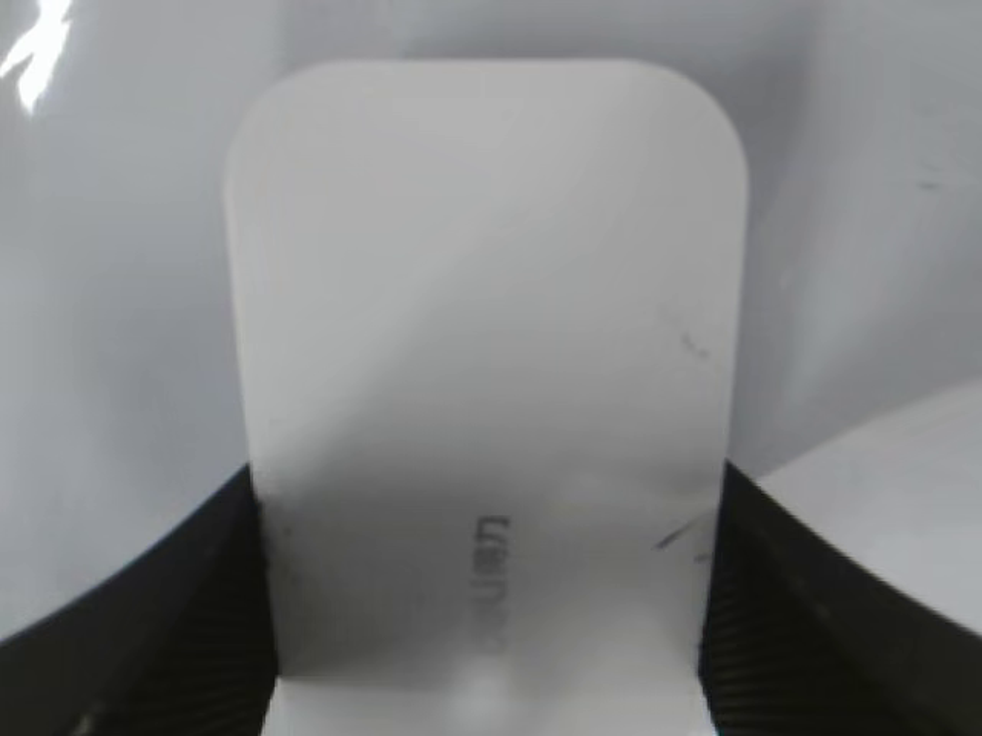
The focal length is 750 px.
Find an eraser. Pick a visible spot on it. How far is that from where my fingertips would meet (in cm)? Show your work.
Where the fingertips would meet: pixel (487, 498), depth ≈ 12.1 cm
Eraser: pixel (491, 351), depth ≈ 9.2 cm
Ahead = object depth − fingertip depth = 9.2 − 12.1 = -2.9 cm
Right of the fingertips ≈ 0.1 cm
Down from the fingertips ≈ -2.4 cm
Total distance = √(ahead² + right² + down²) = √((-2.9)² + 0.1² + (-2.4)²) = 3.8 cm
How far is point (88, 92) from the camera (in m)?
0.11
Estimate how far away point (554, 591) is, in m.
0.10
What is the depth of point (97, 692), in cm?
6.2
